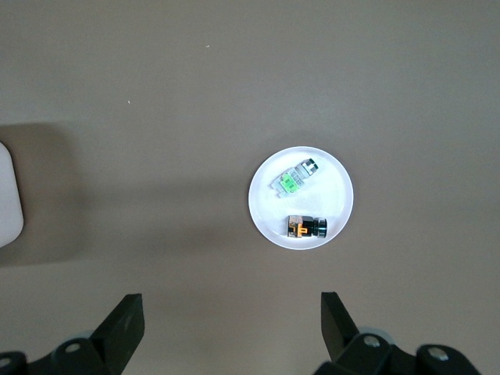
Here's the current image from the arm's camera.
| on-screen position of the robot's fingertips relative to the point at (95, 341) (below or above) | above |
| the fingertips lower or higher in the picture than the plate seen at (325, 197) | lower |
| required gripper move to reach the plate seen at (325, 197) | 14.6 cm right, 0.0 cm up and 38.0 cm forward |
